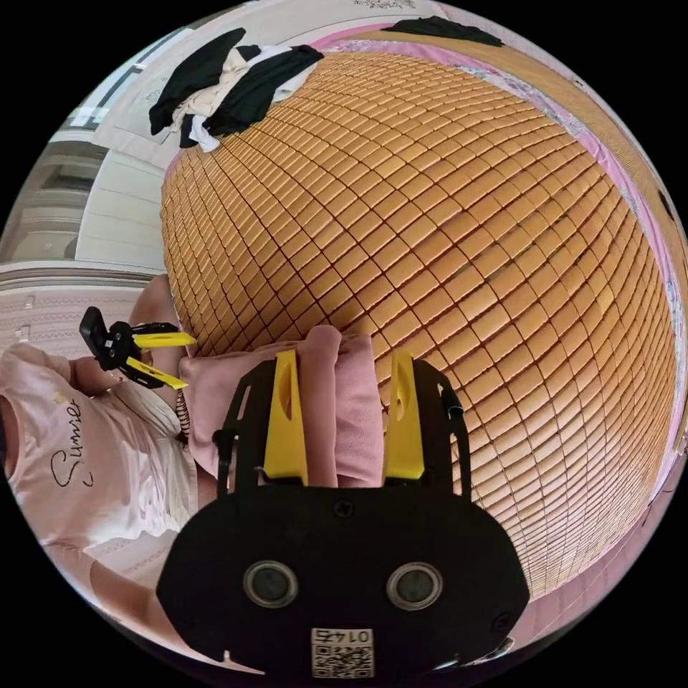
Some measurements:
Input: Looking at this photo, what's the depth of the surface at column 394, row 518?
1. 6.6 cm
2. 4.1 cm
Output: 2
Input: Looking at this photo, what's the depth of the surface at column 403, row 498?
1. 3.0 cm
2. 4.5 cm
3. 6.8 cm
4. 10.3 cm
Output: 2
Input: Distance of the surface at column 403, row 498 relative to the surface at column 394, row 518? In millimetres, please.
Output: 6 mm
